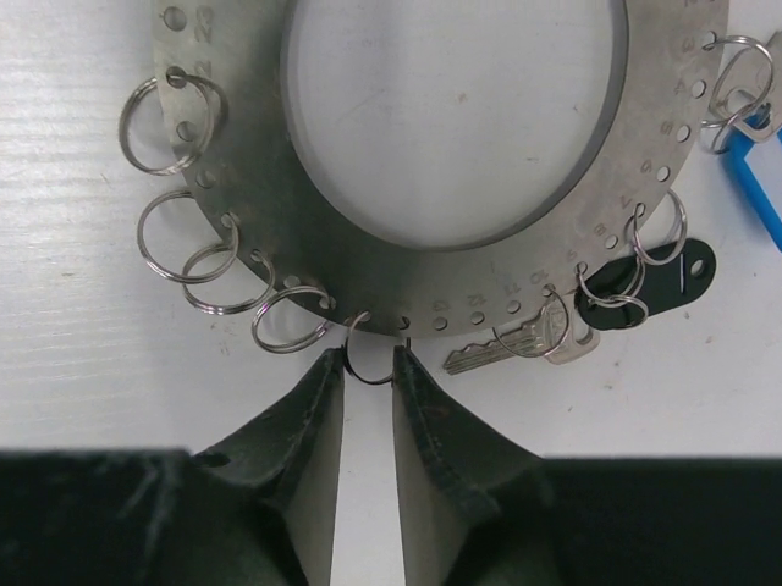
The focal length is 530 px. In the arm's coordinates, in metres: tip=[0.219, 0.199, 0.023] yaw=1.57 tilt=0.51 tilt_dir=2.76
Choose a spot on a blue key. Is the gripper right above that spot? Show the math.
Blue key: at (767, 165)
Spot straight below the gripper: (360, 346)
Gap right in the image ≈ 0.129 m
Gap up in the image ≈ 0.048 m
Image right, in the arm's axes = (cos(yaw), sin(yaw)) = (cos(1.57), sin(1.57)) = (0.001, 1.000)
Image up, in the arm's axes = (-sin(yaw), cos(yaw)) = (-1.000, 0.001)
Move = gap right * image right + gap up * image up = 0.129 * (0.001, 1.000) + 0.048 * (-1.000, 0.001) = (-0.048, 0.129) m
New position = tip + move = (0.219, 0.199) + (-0.048, 0.129) = (0.171, 0.328) m
Distance to move = sqrt((-0.048)^2 + 0.129^2) = 0.138 m
Lined up (within 0.02 m)? 0.138 >= 0.02, so no
